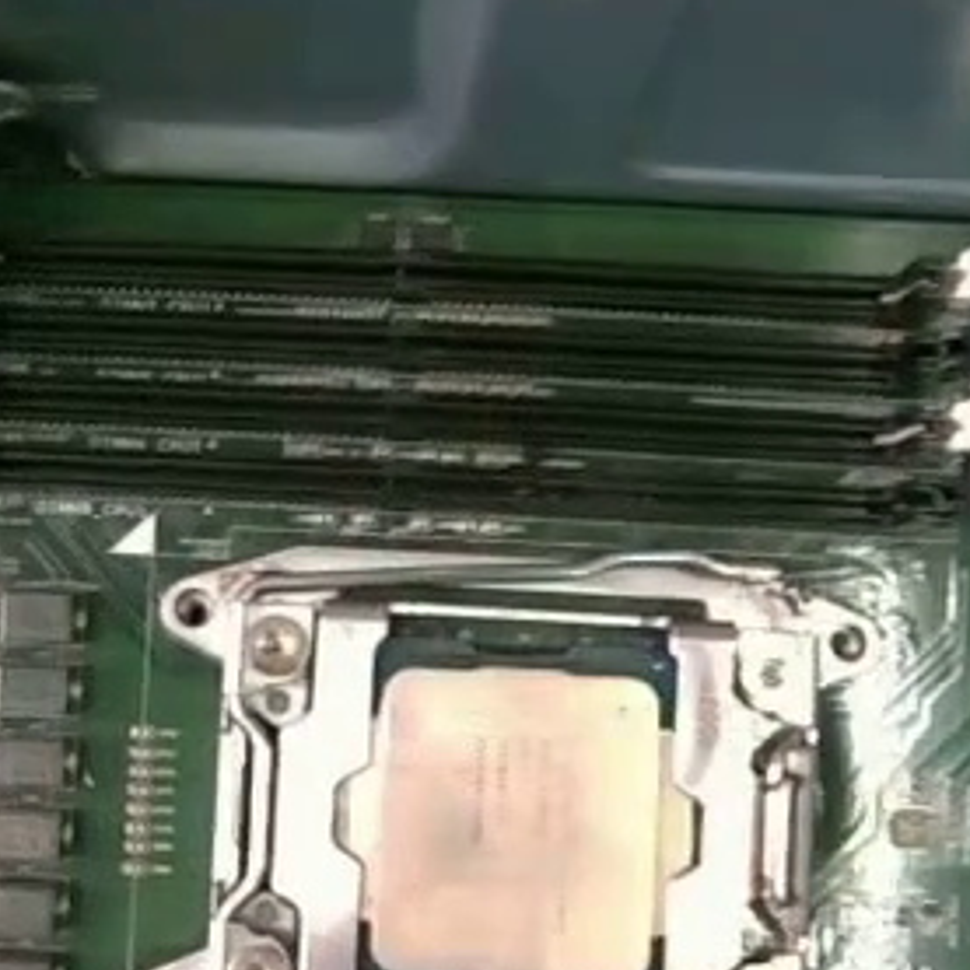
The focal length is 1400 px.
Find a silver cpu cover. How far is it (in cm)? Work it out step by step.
Location: (295, 842)
Endpoints: (218, 805), (809, 838)
Span in pixels = sqrt((809 - 218)^2 + (838 - 805)^2) = 592 px
Real span ≈ 8.2 cm
Depth = focal length * real span / span in pixels = 1400 * 8.2 / 592 = 19.4 cm
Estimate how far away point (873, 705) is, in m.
0.198
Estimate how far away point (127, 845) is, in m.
0.199
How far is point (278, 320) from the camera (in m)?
0.199
